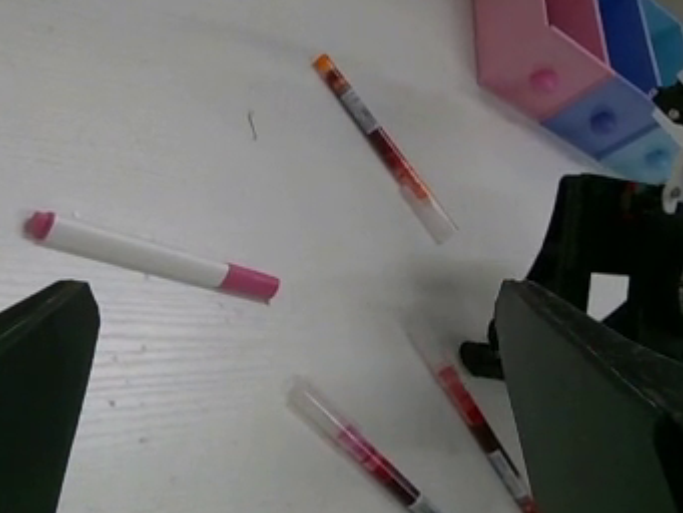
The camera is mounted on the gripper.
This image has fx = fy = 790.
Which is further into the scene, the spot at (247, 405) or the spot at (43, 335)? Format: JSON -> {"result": "spot at (247, 405)"}
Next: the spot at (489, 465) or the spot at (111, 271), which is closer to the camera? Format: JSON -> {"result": "spot at (111, 271)"}
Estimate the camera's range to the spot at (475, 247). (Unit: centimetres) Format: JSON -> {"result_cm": 51.7}
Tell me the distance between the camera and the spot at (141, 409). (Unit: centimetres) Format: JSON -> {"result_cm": 32.6}
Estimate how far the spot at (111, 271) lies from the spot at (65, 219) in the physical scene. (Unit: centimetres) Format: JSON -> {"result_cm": 3.0}
